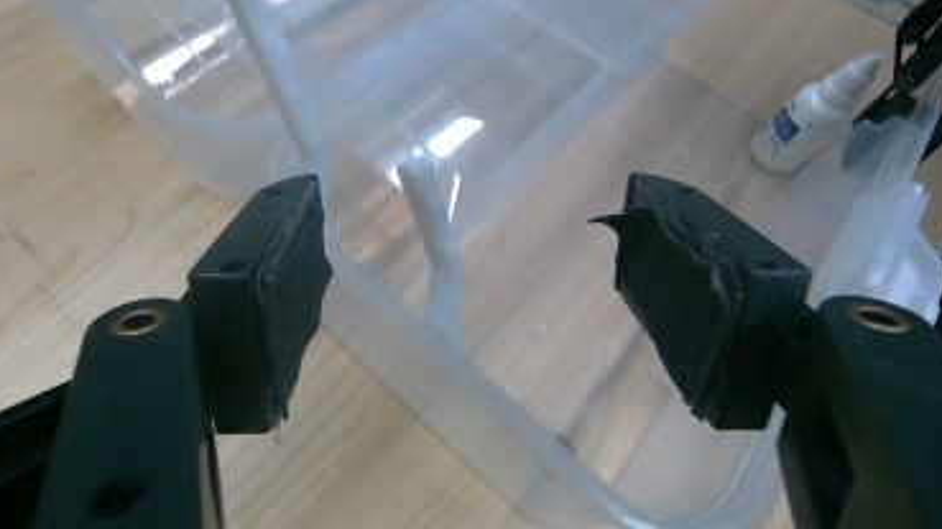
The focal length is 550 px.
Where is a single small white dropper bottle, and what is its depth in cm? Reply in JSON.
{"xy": [807, 111], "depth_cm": 31.4}
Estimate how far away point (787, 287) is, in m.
0.074
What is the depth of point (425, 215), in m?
0.152
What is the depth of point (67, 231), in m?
0.279
